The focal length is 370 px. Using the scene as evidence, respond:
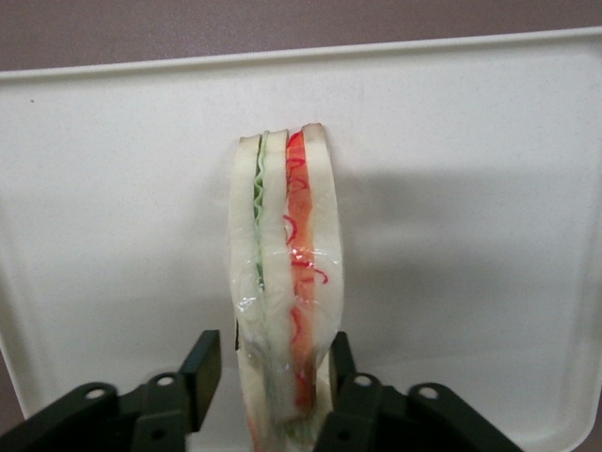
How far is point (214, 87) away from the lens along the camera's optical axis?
19.3cm

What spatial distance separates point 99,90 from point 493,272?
9.74 inches

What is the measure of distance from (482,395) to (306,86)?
22.7 centimetres

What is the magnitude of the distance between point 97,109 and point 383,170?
0.527 feet

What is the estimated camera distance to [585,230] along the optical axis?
21.0 cm

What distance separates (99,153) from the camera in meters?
0.205

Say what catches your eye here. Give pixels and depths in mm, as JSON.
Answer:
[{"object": "tray", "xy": [469, 189], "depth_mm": 206}, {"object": "sandwich", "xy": [287, 274], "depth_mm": 140}]

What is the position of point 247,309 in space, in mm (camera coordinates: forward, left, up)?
(140, 21, -30)

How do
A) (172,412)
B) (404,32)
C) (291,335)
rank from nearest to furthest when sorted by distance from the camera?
1. (172,412)
2. (291,335)
3. (404,32)

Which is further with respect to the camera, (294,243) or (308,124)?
(308,124)

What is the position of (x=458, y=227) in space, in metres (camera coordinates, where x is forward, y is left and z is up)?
(0.212, -0.090, 0.002)

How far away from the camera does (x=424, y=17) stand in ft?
0.598

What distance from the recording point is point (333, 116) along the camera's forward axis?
196 mm

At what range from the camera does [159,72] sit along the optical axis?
19.2 cm

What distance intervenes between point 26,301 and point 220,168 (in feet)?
0.510

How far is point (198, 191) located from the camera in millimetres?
210

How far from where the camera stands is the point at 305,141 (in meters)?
0.171

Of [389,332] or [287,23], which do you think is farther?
[389,332]
